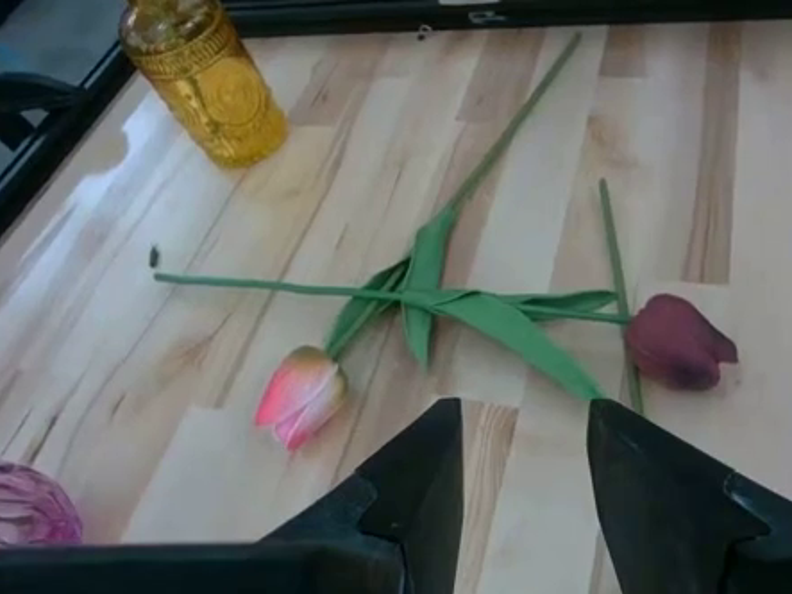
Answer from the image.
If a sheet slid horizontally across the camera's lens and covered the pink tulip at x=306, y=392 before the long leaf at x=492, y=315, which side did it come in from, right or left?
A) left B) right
A)
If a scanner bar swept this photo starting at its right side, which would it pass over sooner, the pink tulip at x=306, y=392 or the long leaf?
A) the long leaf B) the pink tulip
A)
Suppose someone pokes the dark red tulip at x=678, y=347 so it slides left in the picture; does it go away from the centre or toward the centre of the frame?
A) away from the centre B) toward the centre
B)
